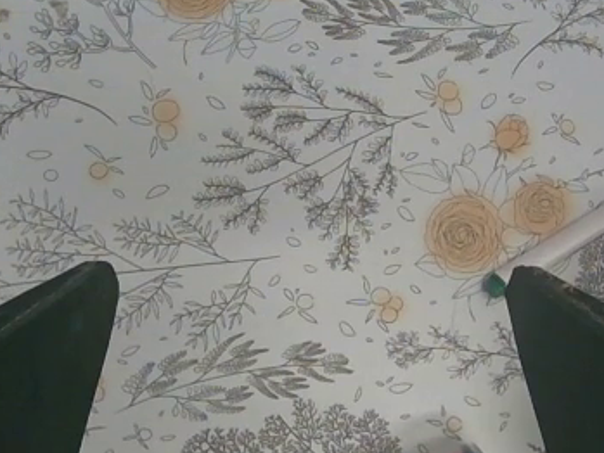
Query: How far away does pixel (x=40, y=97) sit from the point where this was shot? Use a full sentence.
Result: The picture puts pixel (x=40, y=97) at a depth of 0.323 m.
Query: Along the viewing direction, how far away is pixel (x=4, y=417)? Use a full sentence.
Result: The camera depth at pixel (x=4, y=417) is 0.102 m.
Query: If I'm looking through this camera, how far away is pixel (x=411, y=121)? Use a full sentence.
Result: In camera coordinates, pixel (x=411, y=121) has a depth of 0.333 m.
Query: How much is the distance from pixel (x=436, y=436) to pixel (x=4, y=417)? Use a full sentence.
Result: Measured in 3D, the distance from pixel (x=436, y=436) to pixel (x=4, y=417) is 0.266 m.
